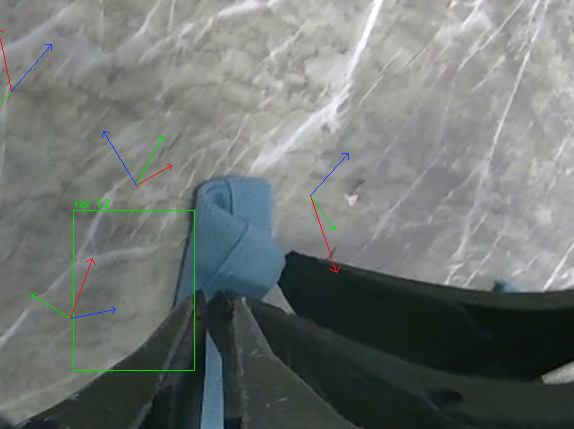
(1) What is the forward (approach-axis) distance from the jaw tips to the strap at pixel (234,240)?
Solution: 60 mm
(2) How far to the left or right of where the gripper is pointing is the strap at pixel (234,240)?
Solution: Right 3 mm
